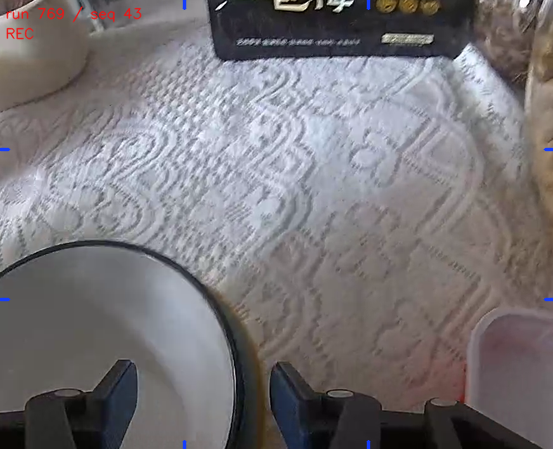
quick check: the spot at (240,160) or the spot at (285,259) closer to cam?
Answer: Should be the spot at (285,259).
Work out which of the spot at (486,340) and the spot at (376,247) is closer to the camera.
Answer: The spot at (486,340) sits closer.
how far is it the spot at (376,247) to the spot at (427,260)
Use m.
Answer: roughly 0.03 meters
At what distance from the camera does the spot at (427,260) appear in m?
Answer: Roughly 0.29 meters.
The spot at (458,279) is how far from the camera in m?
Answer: Somewhere near 0.28 meters.
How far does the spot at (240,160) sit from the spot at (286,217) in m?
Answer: They're about 0.07 meters apart.
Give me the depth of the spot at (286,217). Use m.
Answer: I'd estimate 0.31 meters.
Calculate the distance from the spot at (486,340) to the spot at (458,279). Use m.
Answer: Close to 0.06 meters.
